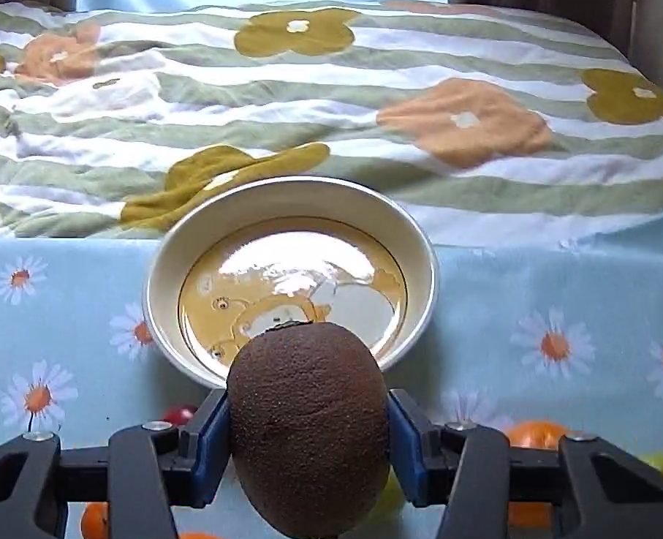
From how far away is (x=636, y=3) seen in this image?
46.17 inches

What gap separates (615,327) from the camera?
35.7cm

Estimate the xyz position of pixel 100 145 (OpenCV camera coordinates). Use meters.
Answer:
(-0.398, -0.215, 0.868)

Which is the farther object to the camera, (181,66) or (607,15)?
(607,15)

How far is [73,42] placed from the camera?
3.760ft

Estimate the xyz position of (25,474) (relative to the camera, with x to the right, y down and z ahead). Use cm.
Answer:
(-4.8, 3.2, 7.2)

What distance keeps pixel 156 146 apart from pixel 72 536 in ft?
2.331

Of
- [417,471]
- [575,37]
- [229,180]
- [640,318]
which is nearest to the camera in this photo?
[417,471]

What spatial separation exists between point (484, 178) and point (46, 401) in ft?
2.068

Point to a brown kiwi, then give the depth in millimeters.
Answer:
(310, 437), 120 millimeters

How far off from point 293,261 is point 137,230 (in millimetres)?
361

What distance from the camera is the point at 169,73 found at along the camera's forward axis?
999 mm

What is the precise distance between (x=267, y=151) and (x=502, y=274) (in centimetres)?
52.0

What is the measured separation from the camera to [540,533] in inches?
9.45

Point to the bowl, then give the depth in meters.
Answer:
(167,262), 0.379 meters

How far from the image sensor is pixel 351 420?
0.404ft

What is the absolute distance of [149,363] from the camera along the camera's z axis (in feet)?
1.155

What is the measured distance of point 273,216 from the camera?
16.96 inches

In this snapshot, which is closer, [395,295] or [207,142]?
[395,295]
